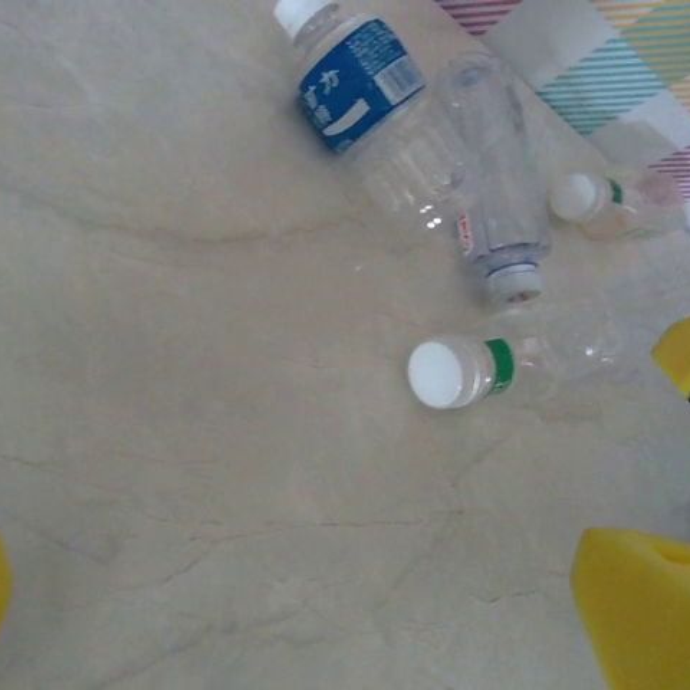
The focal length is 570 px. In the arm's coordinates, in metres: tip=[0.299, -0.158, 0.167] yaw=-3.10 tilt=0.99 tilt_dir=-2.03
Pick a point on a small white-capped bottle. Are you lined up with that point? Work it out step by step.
Small white-capped bottle: at (538, 348)
Spot straight below the gripper: (48, 564)
Offset right in the picture ≈ 0.239 m
Offset up in the picture ≈ 0.114 m
Picture right, in the arm's axes = (cos(yaw), sin(yaw)) = (cos(-3.10), sin(-3.10)) = (-0.999, -0.042)
Picture up, in the arm's axes = (-sin(yaw), cos(yaw)) = (0.042, -0.999)
Move = offset right × picture right + offset up × picture up = 0.239 × (-0.999, -0.042) + 0.114 × (0.042, -0.999) = (-0.234, -0.124) m
Goal = tip + move = (0.299, -0.158) + (-0.234, -0.124) = (0.065, -0.282) m
Length of the move = √((-0.234)² + (-0.124)²) = 0.265 m
Lined up (within 0.02 m)? 0.265 ≥ 0.02, so no
